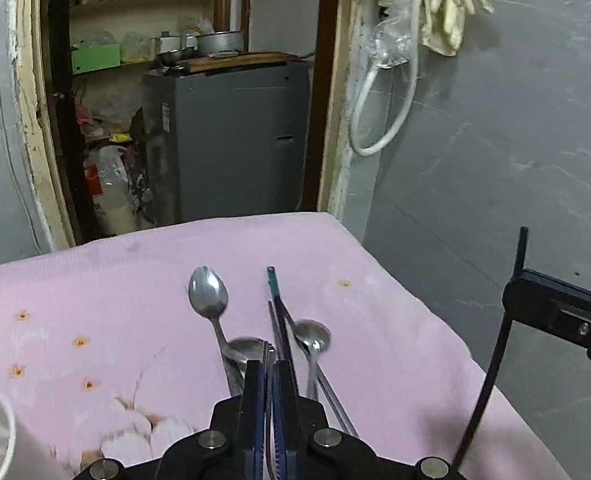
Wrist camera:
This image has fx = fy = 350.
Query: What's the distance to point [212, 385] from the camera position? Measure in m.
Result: Roughly 0.236 meters from the viewpoint.
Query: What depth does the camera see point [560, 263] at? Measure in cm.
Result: Roughly 51.0 centimeters from the viewpoint.
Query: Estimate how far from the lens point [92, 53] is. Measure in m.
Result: Around 1.280 meters.
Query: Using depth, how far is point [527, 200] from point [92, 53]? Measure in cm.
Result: It's about 177.3 centimeters.
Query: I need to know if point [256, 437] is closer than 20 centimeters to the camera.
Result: yes
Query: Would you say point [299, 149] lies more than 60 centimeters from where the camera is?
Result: yes
